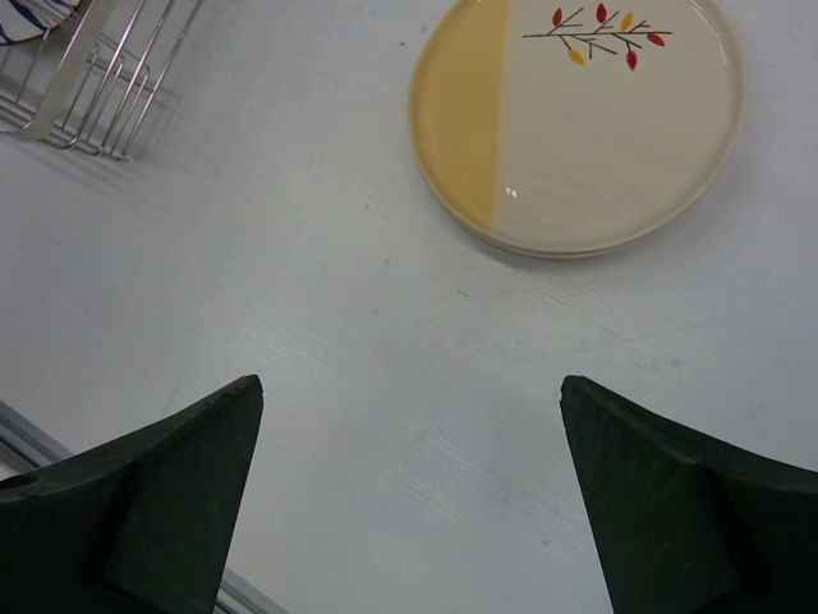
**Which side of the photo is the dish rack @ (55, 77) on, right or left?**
Left

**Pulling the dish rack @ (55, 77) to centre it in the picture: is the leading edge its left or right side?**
Right

